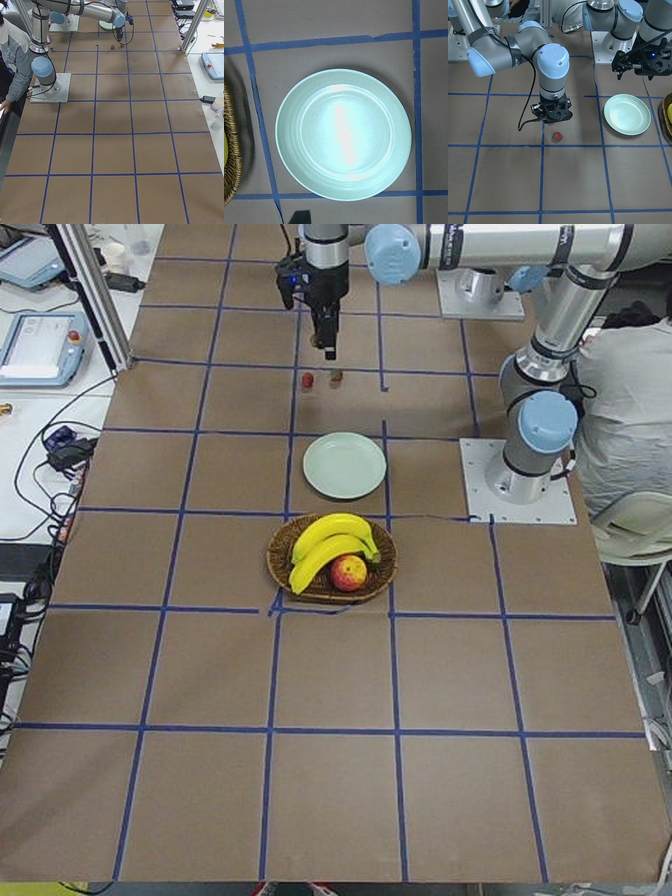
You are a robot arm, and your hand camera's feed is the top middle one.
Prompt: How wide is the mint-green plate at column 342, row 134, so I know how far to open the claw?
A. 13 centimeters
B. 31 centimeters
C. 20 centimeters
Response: C.

